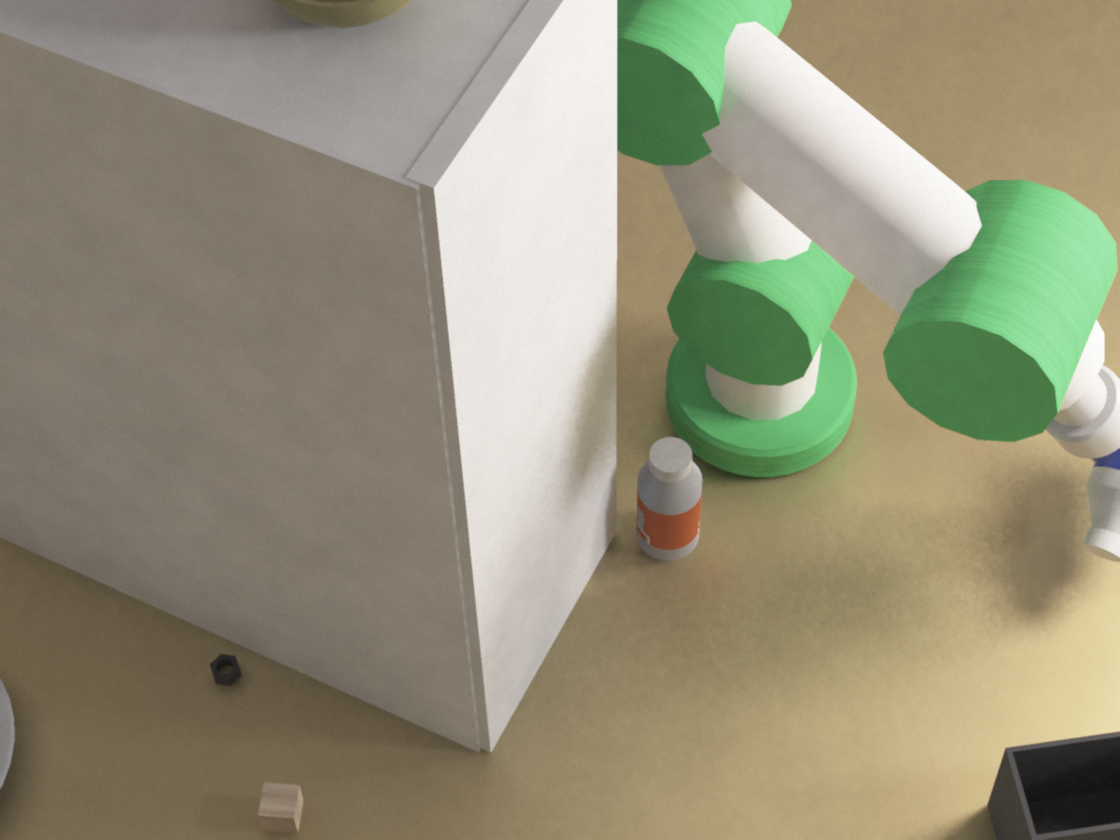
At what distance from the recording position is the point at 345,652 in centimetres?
153.5

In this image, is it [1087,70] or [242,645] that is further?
[1087,70]

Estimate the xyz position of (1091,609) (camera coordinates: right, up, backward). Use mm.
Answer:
(383, -136, -1616)

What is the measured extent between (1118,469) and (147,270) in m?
0.700

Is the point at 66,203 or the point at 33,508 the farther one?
the point at 33,508

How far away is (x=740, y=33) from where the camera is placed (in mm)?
1406

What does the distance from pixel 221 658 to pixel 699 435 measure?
386 millimetres

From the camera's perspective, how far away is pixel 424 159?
1077 millimetres

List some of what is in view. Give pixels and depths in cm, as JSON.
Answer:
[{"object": "block", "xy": [280, 807], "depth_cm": 151.3}, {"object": "bottle", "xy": [668, 500], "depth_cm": 158.3}]

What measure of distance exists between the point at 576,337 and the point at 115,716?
46.2cm

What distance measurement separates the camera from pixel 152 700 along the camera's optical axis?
1.589m

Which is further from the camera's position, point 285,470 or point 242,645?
point 242,645

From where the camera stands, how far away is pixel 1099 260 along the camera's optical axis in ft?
4.461

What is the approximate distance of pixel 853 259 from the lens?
4.531 feet

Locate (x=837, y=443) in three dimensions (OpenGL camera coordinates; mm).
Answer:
(210, -18, -1694)

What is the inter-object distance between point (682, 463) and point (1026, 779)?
316mm

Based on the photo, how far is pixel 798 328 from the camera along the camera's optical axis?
60.20 inches

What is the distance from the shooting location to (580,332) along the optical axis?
1382 mm
